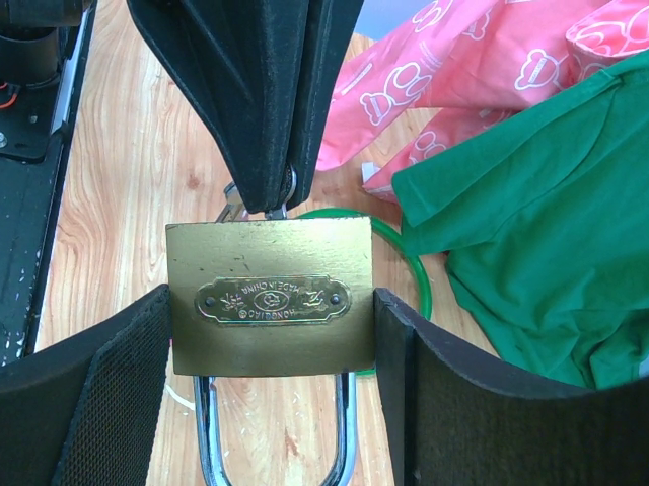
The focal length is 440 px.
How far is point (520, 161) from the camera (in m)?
0.342
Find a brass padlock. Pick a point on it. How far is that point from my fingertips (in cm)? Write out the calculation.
Where the fingertips would meet: pixel (275, 297), depth ≈ 14.9 cm
Brass padlock: pixel (271, 286), depth ≈ 13.6 cm
Forward = object depth - fingertip depth = 13.6 - 14.9 = -1.3 cm
Right of the fingertips ≈ -0.1 cm
Down from the fingertips ≈ -0.5 cm
Total distance = sqrt(forward^2 + right^2 + down^2) = sqrt((-1.3)^2 + (-0.1)^2 + (-0.5)^2) = 1.4 cm
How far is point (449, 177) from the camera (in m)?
0.363
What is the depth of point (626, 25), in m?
0.307
